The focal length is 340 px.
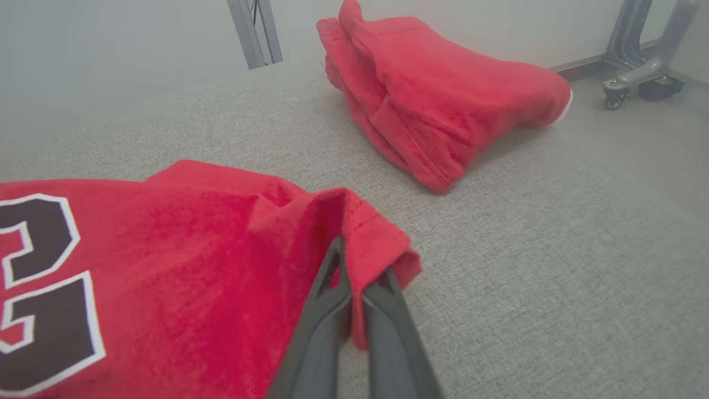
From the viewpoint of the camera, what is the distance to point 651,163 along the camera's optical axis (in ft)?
2.29

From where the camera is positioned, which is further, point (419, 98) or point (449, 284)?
point (419, 98)

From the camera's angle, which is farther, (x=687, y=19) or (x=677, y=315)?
(x=687, y=19)

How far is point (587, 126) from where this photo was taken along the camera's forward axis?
81.8 cm

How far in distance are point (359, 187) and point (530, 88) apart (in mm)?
111

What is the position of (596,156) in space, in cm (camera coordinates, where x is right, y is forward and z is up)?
(16.0, 22.3, 2.8)

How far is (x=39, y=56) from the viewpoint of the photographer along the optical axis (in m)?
0.50

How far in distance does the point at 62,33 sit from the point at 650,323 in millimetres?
742

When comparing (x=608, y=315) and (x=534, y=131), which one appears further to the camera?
(x=534, y=131)

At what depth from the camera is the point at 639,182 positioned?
20.8cm

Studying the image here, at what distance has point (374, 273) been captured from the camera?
82mm

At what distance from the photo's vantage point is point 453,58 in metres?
0.23

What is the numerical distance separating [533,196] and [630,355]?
0.09 m

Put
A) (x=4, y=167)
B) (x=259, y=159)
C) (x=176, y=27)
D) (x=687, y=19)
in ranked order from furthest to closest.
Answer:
(x=687, y=19) > (x=176, y=27) > (x=4, y=167) > (x=259, y=159)

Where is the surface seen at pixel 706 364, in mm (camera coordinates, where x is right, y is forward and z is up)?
(142, 127, -67)

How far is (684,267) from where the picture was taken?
159 millimetres

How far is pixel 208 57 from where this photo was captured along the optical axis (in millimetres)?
601

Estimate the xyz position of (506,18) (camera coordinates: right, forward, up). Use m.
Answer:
(0.345, 0.781, 0.412)

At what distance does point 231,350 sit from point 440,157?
133 mm

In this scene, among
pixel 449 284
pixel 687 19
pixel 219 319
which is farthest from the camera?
pixel 687 19

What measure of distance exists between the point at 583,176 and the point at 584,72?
0.99m

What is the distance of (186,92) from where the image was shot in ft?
1.10

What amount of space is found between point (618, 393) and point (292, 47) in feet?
2.25
